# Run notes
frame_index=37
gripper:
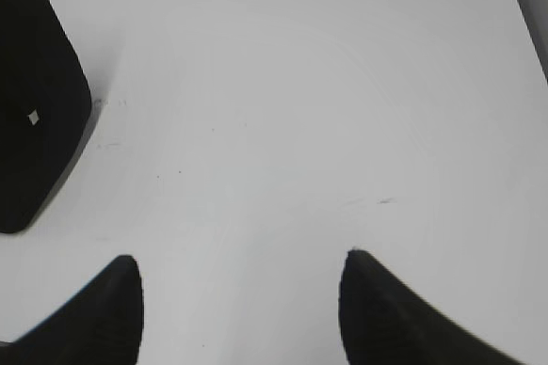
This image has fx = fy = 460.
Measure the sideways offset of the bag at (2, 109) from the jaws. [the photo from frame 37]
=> 17.5 centimeters left
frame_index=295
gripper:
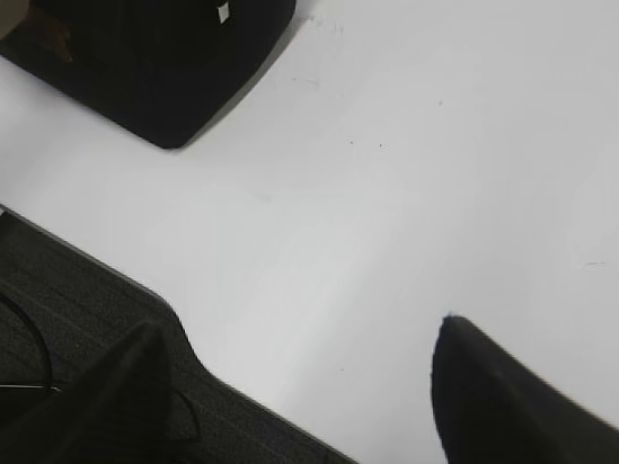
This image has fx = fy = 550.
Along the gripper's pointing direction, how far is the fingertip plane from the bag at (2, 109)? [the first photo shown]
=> 24.6 centimeters
